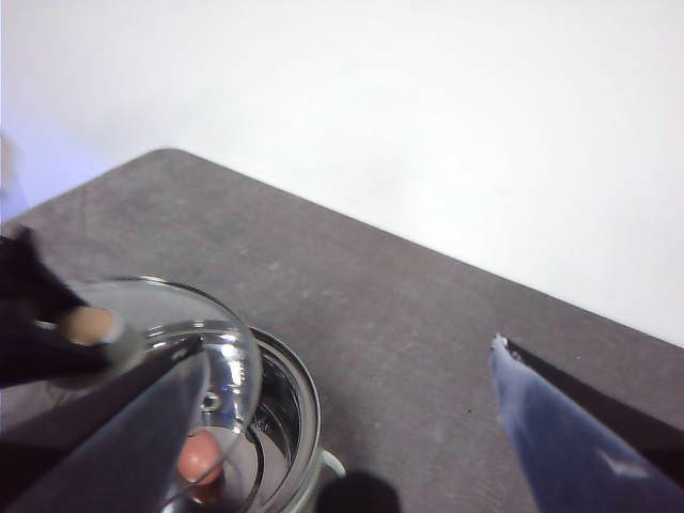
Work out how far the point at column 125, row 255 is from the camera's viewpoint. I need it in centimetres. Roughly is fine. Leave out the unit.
78
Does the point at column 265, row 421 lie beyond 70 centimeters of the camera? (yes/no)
No
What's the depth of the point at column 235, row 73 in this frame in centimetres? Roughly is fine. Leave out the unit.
88
